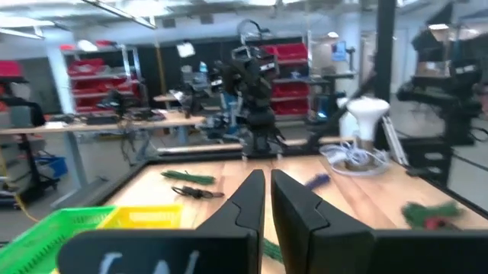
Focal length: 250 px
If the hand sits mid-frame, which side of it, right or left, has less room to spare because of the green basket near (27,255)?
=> left
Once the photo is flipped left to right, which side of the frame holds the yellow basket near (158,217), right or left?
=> right
